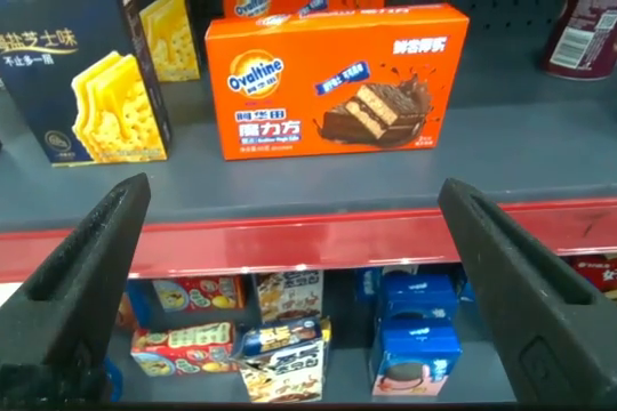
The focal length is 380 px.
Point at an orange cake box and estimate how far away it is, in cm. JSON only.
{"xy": [331, 80], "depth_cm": 26.1}
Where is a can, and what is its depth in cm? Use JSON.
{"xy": [589, 41], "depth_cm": 34.8}
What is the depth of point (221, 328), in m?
0.542
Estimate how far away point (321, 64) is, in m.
0.254
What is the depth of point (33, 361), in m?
0.066
